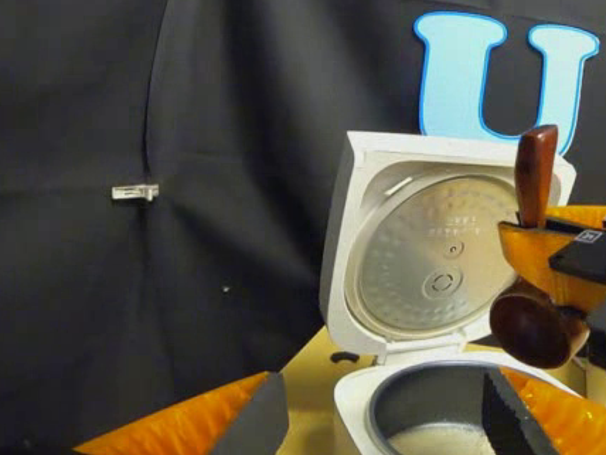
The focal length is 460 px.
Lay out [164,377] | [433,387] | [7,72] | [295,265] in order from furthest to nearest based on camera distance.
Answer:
[164,377] > [295,265] > [7,72] > [433,387]

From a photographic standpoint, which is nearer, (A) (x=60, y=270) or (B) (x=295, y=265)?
(A) (x=60, y=270)

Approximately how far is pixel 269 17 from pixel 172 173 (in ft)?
1.309

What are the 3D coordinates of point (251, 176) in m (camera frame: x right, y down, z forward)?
(-0.102, -0.111, 0.876)

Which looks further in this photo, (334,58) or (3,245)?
(334,58)

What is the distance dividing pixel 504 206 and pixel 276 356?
692mm

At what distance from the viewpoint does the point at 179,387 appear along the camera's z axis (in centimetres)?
100.9

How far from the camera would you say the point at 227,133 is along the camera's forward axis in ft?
2.826

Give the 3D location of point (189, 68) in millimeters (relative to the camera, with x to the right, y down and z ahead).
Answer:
(-240, -351, 841)

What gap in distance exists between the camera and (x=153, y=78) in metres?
0.830

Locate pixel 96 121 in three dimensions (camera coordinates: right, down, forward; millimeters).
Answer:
(-384, -204, 749)

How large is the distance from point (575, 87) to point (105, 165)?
0.869 metres

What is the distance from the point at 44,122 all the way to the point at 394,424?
0.710 meters

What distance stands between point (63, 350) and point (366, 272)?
68.3 centimetres

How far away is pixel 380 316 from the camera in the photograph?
444mm

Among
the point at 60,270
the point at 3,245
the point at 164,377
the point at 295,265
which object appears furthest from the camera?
the point at 164,377

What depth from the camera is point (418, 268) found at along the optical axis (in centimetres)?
41.3

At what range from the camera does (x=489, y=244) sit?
419mm

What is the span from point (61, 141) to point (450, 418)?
751 millimetres

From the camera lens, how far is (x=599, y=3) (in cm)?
58.0

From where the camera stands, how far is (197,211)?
90.2 centimetres

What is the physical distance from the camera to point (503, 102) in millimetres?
696

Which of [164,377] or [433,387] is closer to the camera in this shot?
[433,387]
